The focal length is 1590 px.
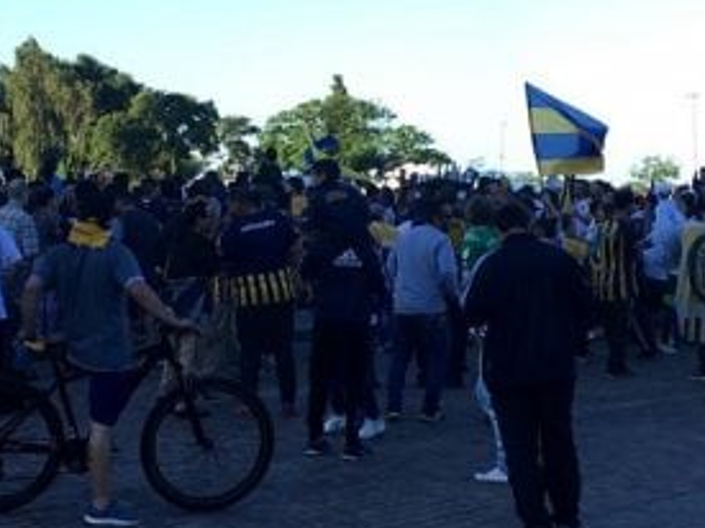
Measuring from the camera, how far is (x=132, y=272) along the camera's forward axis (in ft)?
30.0

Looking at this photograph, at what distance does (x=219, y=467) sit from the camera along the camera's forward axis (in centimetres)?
956

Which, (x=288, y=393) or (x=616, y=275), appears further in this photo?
(x=616, y=275)

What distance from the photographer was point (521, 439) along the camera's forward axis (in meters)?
8.53

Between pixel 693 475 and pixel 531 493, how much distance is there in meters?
2.68

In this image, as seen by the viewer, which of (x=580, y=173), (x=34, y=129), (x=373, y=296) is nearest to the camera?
(x=373, y=296)

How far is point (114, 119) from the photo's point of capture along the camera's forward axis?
74.1m

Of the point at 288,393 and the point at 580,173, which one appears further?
the point at 580,173

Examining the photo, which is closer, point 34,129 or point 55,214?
point 55,214

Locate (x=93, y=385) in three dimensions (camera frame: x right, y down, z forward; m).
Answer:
(-1.47, 0.69, 9.05)

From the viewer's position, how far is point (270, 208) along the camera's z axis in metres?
13.5

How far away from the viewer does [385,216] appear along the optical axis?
21323 millimetres

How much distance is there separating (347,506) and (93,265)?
2.16 m

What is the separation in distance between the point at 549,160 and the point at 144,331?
6.66 m

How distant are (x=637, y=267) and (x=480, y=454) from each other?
22.4ft

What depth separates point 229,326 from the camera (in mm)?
14540

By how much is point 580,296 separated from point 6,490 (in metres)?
3.57

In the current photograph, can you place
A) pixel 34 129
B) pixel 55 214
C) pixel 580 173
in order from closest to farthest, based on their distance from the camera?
pixel 55 214 < pixel 580 173 < pixel 34 129

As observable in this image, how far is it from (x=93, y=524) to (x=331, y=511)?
1442 millimetres

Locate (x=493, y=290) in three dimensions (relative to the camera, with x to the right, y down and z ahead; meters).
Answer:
(0.76, 0.14, 8.57)

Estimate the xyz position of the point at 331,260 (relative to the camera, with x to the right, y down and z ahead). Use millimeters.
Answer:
(-151, -30, 11665)

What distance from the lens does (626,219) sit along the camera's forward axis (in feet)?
59.8

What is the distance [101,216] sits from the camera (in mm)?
9231
